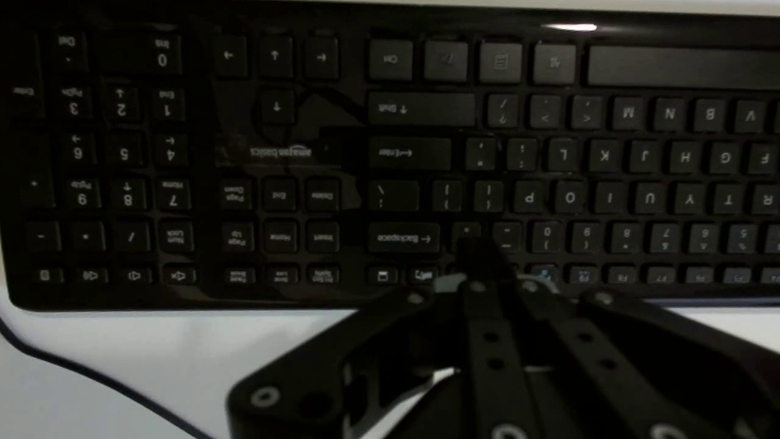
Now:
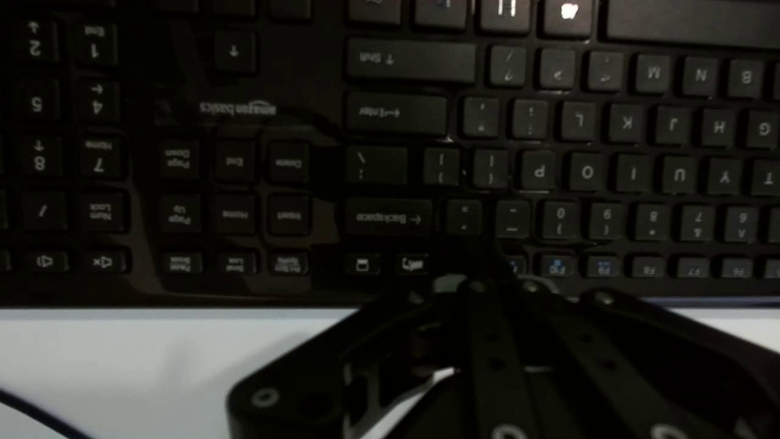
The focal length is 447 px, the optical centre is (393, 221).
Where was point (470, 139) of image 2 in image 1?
[471, 172]
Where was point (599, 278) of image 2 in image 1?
[580, 284]
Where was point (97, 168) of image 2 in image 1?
[172, 203]
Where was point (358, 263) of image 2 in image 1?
[379, 274]
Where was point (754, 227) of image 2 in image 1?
[715, 240]
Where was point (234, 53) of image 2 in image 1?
[277, 108]
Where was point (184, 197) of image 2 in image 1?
[240, 224]
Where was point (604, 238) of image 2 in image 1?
[584, 252]
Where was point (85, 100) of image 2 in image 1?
[161, 149]
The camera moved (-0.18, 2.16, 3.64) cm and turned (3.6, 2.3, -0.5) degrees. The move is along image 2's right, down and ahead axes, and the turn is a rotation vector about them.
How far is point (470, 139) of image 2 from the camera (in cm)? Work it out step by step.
In image 1: (471, 172)
Lens distortion: small
With the camera's turn undone = (471, 172) rotated by (-3.6, -2.3, 0.5) degrees = (453, 201)
Parallax in y = 201 - 139 = 62 px
Pixels from centre = 201 - 221 = -20 px
Depth = (focal length * move down - pixels from centre * move ahead) / parallax = (447 * 2.16 - (-20) * 3.64) / 62 = (965.52 - (-72.8)) / 62 = 1038.32 / 62 = 16.7 cm
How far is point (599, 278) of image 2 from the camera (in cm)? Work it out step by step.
In image 1: (580, 284)
Lens distortion: small
With the camera's turn undone = (580, 284) rotated by (-3.6, -2.3, 0.5) degrees = (560, 313)
Parallax in x = 560 - 599 = -39 px
Pixels from centre = 560 - 393 = 167 px
Depth = (focal length * move right - pixels from centre * move ahead) / parallax = (447 * (-0.18) - 167 * 3.64) / (-39) = (-80.46 - 607.88) / (-39) = -688.34 / (-39) = 17.6 cm
